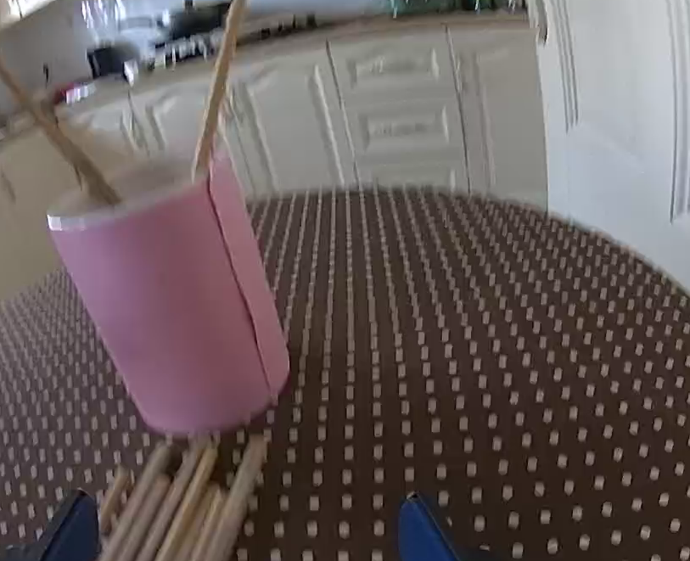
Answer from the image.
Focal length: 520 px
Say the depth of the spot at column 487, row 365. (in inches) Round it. 10 in
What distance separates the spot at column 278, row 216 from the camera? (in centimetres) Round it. 44 cm
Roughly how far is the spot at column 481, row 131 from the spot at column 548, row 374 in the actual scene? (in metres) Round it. 1.71 m
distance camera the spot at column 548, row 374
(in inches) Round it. 9 in
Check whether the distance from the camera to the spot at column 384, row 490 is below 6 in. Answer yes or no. no
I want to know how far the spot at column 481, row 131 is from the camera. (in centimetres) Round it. 179 cm
